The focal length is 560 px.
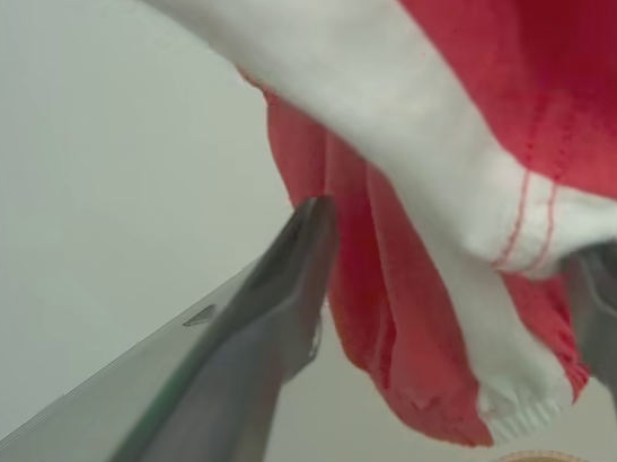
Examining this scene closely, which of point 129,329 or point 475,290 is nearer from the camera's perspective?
point 475,290

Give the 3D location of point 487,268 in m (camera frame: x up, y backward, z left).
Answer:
(-0.007, -0.092, -0.031)

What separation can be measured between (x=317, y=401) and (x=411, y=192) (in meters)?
0.71

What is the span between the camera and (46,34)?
0.64 metres

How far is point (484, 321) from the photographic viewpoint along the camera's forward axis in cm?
10.1

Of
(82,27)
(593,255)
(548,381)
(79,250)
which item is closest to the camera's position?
(593,255)

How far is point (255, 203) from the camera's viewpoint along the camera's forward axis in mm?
880

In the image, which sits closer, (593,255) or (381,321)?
(593,255)

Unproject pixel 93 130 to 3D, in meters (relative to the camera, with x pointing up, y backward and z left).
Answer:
(0.121, -0.705, 0.249)

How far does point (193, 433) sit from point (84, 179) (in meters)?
0.70

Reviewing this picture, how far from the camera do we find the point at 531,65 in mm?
80

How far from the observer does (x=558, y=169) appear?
87 mm

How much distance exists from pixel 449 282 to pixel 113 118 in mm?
682

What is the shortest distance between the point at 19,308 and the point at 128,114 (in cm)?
25.7

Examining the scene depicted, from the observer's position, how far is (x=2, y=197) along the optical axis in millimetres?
676

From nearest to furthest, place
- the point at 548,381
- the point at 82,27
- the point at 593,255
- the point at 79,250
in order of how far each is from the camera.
the point at 593,255 → the point at 548,381 → the point at 82,27 → the point at 79,250

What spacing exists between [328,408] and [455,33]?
71.9 centimetres

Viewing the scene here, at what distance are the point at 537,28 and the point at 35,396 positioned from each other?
825 millimetres

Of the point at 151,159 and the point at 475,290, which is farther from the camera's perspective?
the point at 151,159

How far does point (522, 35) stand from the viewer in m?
0.08

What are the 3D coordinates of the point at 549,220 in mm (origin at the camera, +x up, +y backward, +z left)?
(1, -86, -40)

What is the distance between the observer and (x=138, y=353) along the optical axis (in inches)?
34.60

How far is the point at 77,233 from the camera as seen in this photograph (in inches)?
29.14
